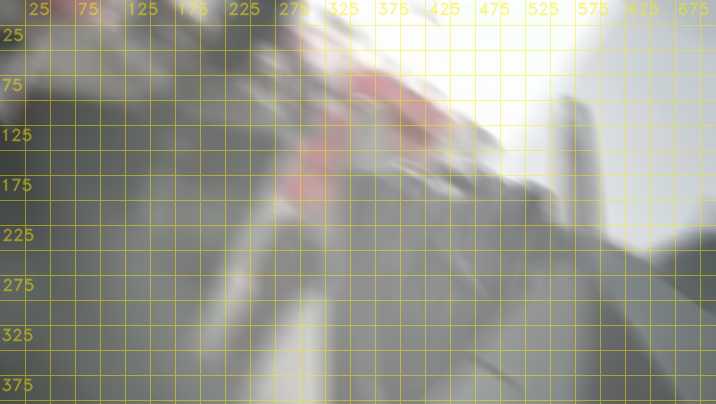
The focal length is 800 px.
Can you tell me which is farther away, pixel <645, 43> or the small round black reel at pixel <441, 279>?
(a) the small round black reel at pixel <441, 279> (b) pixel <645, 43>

b

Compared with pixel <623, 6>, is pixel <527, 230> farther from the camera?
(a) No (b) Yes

a

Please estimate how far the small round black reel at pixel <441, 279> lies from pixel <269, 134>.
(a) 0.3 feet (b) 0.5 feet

a

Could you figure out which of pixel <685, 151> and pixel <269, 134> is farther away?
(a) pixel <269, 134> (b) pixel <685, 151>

b

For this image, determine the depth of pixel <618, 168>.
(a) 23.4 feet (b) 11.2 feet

b

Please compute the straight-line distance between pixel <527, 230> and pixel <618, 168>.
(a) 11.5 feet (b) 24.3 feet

a

